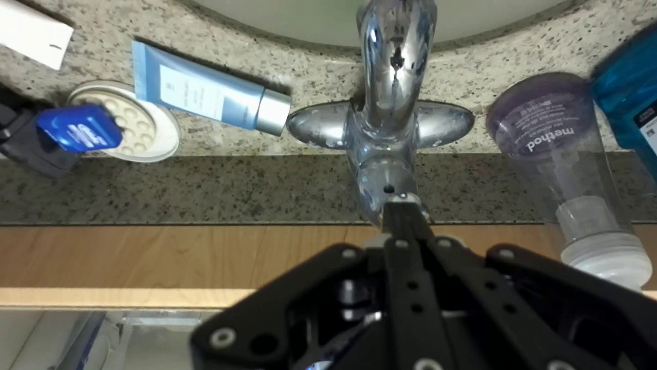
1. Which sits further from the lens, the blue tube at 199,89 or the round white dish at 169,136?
The round white dish.
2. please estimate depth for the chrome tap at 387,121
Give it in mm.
232 millimeters.
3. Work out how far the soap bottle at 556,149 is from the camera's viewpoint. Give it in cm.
26.2 centimeters.
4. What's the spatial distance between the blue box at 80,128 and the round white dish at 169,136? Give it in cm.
6.8 centimeters.
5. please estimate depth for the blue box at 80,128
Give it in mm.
297 millimeters.
